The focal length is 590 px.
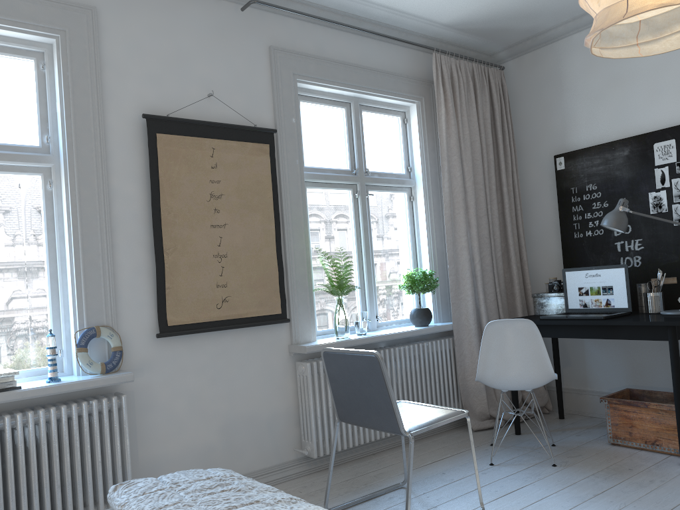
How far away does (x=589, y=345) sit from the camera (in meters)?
4.25

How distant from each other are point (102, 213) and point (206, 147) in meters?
0.66

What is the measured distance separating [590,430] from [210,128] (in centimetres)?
305

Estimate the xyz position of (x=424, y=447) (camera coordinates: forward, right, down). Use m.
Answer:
(3.77, 0.54, 1.16)

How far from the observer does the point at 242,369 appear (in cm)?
326

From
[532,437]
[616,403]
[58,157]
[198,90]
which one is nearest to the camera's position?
[58,157]

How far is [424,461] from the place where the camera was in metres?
3.49

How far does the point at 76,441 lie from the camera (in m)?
2.58

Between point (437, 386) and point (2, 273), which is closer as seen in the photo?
point (2, 273)

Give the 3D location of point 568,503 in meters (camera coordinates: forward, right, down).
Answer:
(2.71, 1.05, 1.09)

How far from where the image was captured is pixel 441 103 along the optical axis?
4.09 meters

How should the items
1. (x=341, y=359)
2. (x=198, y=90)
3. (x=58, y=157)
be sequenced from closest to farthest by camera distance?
1. (x=341, y=359)
2. (x=58, y=157)
3. (x=198, y=90)

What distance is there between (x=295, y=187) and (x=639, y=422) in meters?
2.42

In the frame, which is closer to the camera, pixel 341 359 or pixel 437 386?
pixel 341 359

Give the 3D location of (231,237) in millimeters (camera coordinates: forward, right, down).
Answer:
(3235, -596, -156)

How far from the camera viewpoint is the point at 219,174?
127 inches

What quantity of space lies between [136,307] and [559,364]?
2933 mm

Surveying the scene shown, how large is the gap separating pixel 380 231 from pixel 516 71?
1.77 m

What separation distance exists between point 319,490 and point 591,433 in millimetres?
1862

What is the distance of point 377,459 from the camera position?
360cm

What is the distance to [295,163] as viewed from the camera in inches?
140

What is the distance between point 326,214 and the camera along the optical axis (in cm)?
385
